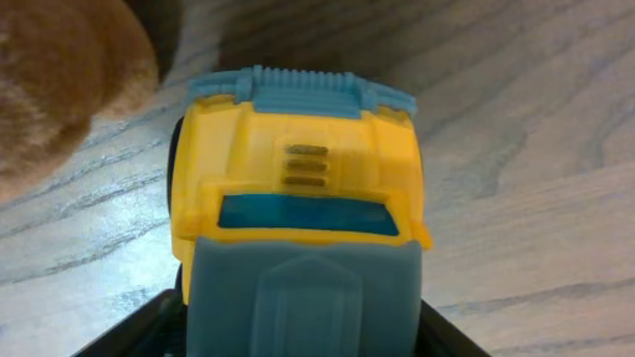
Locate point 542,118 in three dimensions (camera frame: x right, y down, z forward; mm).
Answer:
(70, -19, 132)

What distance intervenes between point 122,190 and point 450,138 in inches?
4.13

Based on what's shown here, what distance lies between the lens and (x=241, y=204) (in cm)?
7.9

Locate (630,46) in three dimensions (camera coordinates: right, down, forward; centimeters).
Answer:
(9.3, -3.9, 12.7)

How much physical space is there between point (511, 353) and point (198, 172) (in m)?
0.151

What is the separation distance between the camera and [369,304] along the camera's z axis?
0.076m

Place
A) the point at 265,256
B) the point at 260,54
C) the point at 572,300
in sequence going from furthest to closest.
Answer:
the point at 572,300 → the point at 260,54 → the point at 265,256

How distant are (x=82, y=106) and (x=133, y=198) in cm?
5.7

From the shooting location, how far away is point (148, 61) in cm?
9.7

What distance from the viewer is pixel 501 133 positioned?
5.19 inches

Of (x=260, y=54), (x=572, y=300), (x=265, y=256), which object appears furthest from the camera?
(x=572, y=300)

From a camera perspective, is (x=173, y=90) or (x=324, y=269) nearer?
(x=324, y=269)

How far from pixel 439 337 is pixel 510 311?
9.9 centimetres

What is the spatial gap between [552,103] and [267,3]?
92 millimetres

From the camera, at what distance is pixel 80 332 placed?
0.459 feet

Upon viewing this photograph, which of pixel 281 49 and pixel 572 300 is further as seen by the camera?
pixel 572 300

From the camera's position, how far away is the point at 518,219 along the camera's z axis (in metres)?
0.144

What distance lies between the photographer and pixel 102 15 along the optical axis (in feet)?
0.261

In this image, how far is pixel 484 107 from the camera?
12.8 centimetres

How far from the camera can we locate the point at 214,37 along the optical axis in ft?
0.363

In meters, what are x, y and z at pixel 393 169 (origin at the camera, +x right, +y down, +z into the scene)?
(0.016, -0.002, 0.087)
